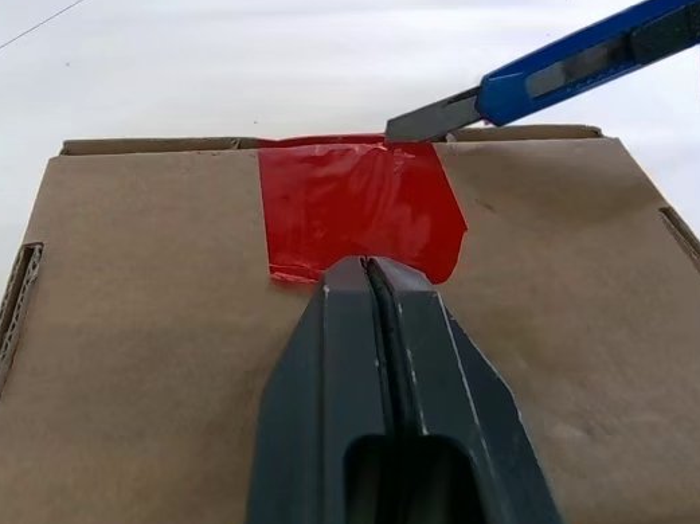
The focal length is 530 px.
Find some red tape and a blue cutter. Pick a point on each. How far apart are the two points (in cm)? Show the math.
Red tape: at (358, 211), depth ≈ 12.2 cm
Blue cutter: at (599, 50), depth ≈ 13.3 cm
Offset across the image ≈ 7.5 cm
Depth offset = 13.3 - 12.2 = 1.1 cm
Straight-line distance = √(offset across the image² + depth offset²) = √(7.5² + 1.1²) = 7.6 cm
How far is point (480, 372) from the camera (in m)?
0.064
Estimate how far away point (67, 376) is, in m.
0.092
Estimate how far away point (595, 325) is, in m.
0.107
